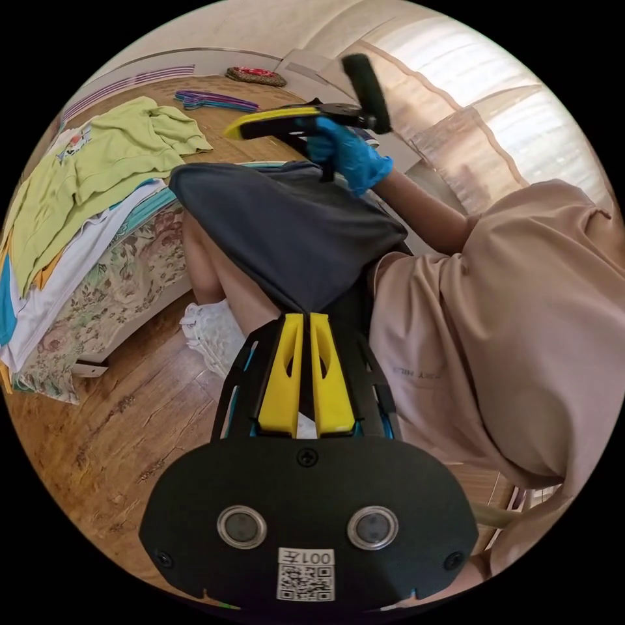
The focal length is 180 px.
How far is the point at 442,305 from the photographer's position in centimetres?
17.7

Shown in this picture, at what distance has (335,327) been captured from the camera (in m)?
0.11

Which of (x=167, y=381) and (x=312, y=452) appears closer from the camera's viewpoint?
(x=312, y=452)

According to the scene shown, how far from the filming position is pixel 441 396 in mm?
151

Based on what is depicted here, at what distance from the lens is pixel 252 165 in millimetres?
283

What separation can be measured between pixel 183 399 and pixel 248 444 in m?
0.74

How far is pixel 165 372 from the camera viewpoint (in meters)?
0.54

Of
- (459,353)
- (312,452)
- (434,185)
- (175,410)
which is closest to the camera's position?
(312,452)

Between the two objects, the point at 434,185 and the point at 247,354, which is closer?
the point at 247,354

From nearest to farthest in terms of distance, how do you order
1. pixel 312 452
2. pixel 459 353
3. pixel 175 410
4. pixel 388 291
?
pixel 312 452, pixel 459 353, pixel 388 291, pixel 175 410

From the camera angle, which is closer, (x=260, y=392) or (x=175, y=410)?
(x=260, y=392)

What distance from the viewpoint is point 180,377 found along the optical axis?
1.853 feet

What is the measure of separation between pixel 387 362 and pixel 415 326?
0.05 metres

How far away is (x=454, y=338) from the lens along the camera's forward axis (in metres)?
0.16

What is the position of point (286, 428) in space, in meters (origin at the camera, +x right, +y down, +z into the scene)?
(-0.011, 0.042, 0.060)

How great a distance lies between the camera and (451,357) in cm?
15.1

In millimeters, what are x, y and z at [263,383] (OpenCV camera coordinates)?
(-22, 29, 75)

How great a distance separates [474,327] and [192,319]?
0.42 meters

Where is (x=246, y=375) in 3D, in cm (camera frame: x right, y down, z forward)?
(-3.1, 2.7, 7.7)

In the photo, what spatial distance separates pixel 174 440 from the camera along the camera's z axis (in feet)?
1.55

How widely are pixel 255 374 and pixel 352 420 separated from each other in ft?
0.15

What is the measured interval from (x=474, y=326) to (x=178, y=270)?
0.59 m

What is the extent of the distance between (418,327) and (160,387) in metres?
0.82
